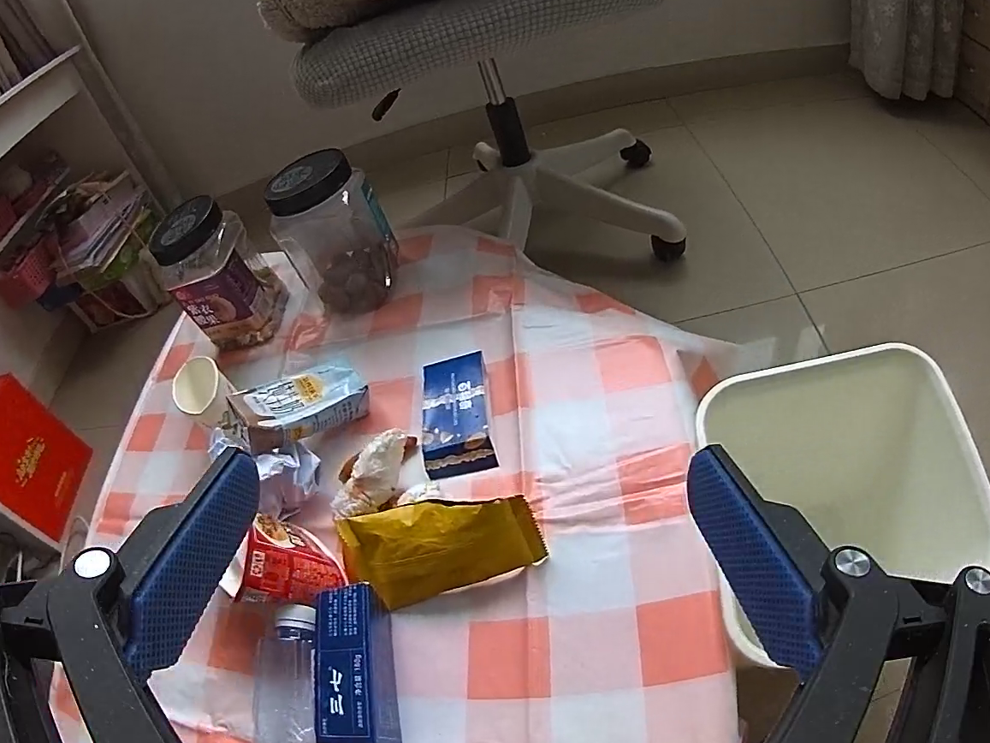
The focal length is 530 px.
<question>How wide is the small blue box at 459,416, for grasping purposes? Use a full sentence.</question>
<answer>The physical width of the small blue box at 459,416 comes out to 2.2 inches.</answer>
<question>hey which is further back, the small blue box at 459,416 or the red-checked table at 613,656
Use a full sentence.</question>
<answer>Of the small blue box at 459,416 and the red-checked table at 613,656, the one with the larger depth is the small blue box.</answer>
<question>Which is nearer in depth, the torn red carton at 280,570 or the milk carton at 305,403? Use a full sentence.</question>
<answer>In the depth comparison of the torn red carton at 280,570 and the milk carton at 305,403, the closer one is the torn red carton.</answer>
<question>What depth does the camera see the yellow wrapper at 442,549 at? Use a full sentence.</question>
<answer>The yellow wrapper at 442,549 sits 12.4 inches from the camera.</answer>
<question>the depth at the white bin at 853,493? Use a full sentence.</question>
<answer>The z-distance from the camera to the white bin at 853,493 is 16.8 inches.</answer>
